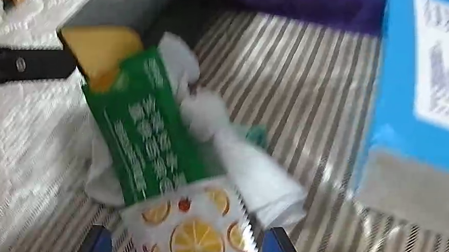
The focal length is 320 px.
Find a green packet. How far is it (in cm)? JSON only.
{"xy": [156, 156], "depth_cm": 17.1}
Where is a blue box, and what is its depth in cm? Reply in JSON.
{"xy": [442, 162], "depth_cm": 9.2}
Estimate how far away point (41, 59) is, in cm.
15.0
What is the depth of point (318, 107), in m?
0.190
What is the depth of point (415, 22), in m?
0.132
